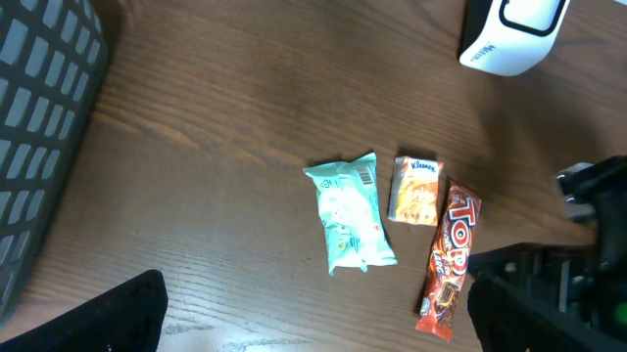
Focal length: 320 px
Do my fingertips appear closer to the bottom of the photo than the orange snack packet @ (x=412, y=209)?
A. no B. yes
B.
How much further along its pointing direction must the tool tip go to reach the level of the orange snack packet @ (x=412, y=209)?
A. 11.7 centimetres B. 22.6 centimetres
B.
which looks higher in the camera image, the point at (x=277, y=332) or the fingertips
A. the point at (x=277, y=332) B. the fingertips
B.
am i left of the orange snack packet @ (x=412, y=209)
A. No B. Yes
B.
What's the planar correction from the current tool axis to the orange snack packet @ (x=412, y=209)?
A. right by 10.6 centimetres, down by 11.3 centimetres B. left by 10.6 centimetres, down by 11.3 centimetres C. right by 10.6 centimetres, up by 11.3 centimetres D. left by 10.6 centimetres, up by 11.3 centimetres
A.
